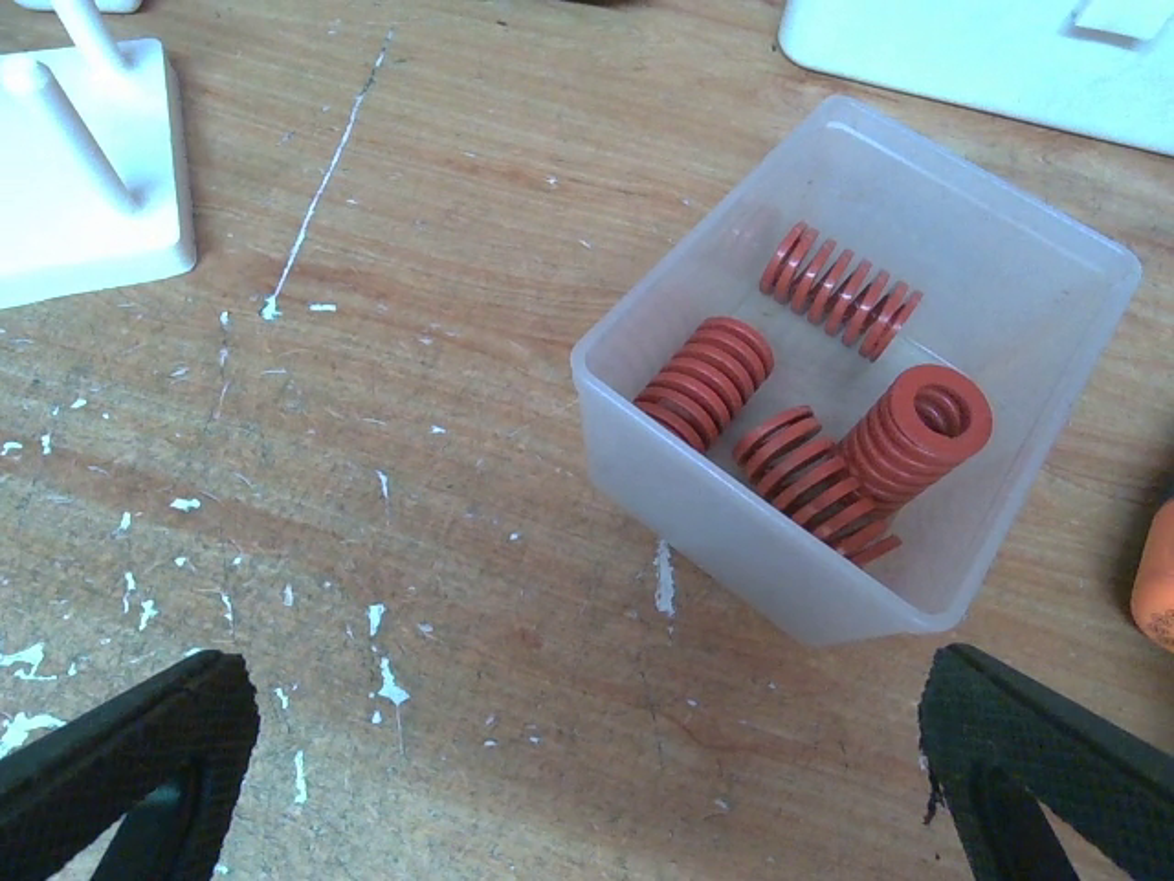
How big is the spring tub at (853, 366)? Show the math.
Real size ≈ 15.3 cm
Edge pixels: (717, 578), (949, 153)
Apparent size = √((949 - 717)² + (578 - 153)²) = 484 px
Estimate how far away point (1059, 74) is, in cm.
31.5
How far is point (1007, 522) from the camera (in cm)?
16.5
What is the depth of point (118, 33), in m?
0.325
